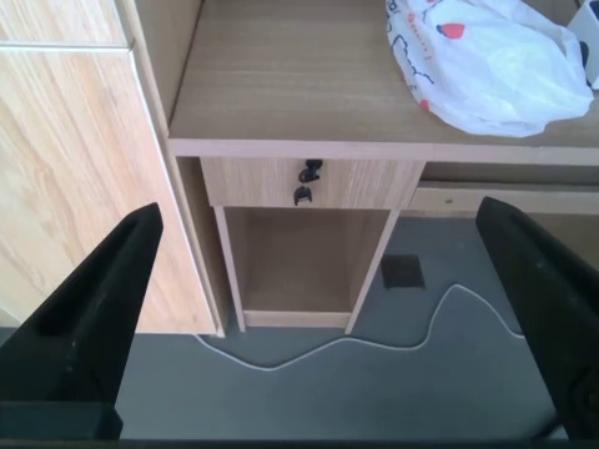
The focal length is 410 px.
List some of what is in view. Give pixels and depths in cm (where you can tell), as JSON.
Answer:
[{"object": "small drawer", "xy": [315, 187], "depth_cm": 56.1}, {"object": "white cable", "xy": [381, 346]}]

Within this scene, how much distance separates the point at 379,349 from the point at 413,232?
15.51 inches

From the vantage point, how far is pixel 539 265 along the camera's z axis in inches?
4.01

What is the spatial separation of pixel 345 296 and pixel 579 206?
0.515 metres

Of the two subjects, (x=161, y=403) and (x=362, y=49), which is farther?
(x=161, y=403)

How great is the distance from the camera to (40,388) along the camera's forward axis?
2.70 inches

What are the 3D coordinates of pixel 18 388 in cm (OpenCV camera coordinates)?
(-4.9, 2.9, 6.8)

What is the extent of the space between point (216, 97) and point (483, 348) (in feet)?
3.054

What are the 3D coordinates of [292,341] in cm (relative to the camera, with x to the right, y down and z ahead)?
(-1.9, 30.1, 104.8)

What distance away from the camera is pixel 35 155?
1.607 feet

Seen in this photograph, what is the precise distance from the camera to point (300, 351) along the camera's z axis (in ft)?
3.392

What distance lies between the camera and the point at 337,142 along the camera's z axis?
484 millimetres

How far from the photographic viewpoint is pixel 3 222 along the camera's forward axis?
23.46 inches

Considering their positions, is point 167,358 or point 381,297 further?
point 381,297

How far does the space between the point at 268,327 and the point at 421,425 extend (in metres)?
0.426

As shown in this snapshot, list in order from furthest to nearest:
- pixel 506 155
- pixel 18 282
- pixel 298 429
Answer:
pixel 298 429
pixel 18 282
pixel 506 155

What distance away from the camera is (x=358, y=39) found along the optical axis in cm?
61.1

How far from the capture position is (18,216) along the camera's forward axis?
1.919 ft
